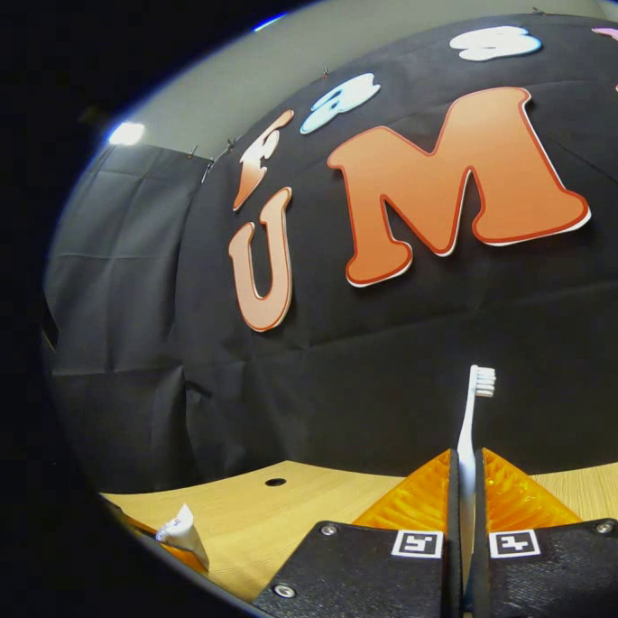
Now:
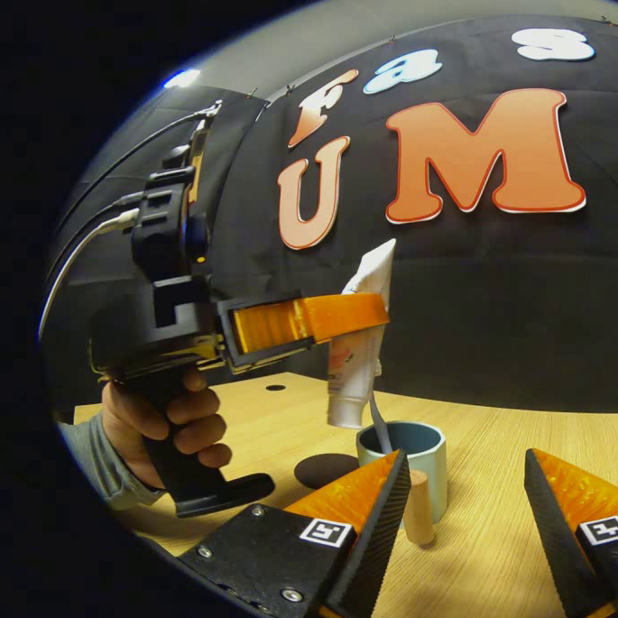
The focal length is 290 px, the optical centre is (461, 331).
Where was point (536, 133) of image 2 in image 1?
[506, 138]
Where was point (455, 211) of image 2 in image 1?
[429, 257]
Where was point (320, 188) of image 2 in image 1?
[270, 254]
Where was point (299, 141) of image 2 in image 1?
[242, 201]
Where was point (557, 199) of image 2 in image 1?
[555, 217]
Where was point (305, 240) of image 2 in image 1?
[267, 320]
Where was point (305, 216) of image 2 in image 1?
[261, 291]
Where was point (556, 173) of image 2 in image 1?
[545, 183]
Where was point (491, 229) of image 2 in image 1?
[480, 272]
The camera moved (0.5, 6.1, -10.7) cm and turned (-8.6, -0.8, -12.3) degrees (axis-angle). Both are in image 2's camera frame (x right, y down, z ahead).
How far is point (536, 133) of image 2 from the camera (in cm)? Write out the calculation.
Same point in image 1: (506, 138)
Lens distortion: too large to triangulate
Depth by eye ≈ 38.6 cm
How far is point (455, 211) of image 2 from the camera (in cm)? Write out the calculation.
Same point in image 1: (429, 257)
Lens distortion: too large to triangulate
Depth by eye ≈ 47.9 cm
